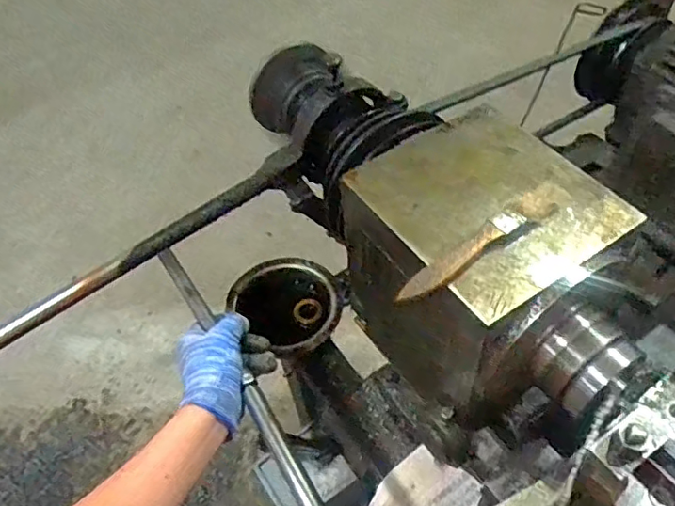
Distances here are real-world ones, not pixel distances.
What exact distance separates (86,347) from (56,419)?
19.9 centimetres

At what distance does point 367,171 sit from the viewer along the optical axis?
45.8cm

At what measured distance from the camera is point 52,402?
5.172ft

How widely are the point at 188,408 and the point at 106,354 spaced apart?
4.166 feet

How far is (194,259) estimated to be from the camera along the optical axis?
1.67 metres

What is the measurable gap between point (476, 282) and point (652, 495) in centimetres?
19.0

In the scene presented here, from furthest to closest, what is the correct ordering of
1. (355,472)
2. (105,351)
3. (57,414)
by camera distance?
(105,351) > (57,414) > (355,472)

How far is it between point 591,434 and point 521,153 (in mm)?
218

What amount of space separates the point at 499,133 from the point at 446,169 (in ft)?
0.19

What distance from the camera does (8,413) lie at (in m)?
1.48

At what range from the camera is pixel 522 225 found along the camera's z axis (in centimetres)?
39.4

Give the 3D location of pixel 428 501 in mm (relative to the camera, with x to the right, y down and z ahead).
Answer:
(92, 251, 559)

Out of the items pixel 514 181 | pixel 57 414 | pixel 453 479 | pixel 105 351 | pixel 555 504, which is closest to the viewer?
pixel 555 504

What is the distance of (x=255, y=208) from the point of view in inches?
69.60

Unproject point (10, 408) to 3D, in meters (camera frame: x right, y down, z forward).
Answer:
(-0.839, 0.402, 1.497)

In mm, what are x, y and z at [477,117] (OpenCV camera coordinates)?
(120, -116, 483)

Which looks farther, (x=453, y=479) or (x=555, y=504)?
(x=453, y=479)

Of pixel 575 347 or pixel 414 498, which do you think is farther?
pixel 414 498

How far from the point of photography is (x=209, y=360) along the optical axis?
50.0 cm

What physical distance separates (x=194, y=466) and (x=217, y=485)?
0.95m

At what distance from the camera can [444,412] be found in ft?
1.56

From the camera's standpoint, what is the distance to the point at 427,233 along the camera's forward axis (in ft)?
1.35

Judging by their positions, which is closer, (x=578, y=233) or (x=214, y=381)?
(x=578, y=233)
